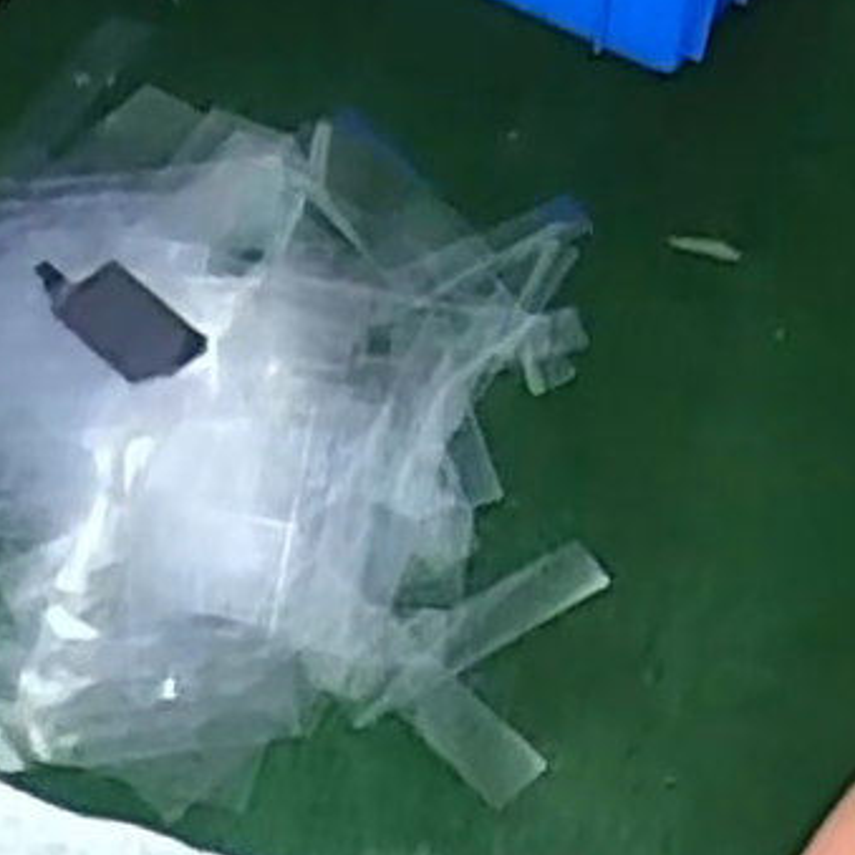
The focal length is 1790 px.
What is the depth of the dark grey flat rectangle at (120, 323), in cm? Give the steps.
Edges: (41, 261), (174, 376)
Physical size ≈ 3.7 cm
Apparent size = √((174 - 41)² + (376 - 261)²) = 176 px
Depth = focal length × physical size / apparent size = 1790 × 3.7 / 176 = 37.6 cm
